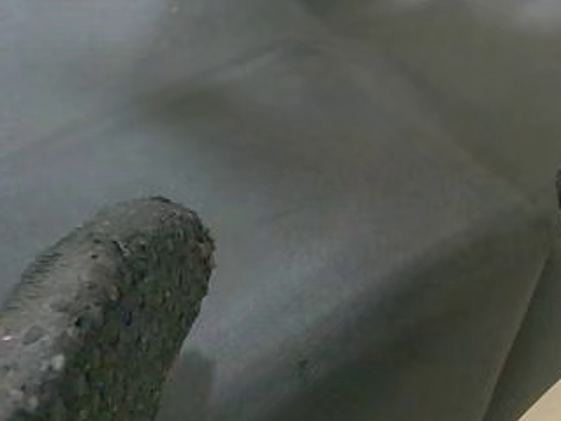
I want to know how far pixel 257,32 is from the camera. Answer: about 19.3 cm
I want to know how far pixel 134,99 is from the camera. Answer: about 17.0 cm
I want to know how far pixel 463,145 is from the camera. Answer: about 17.3 cm
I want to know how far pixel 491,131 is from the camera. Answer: about 17.8 cm
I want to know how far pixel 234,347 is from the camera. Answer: about 13.4 cm
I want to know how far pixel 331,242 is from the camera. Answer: about 15.0 cm
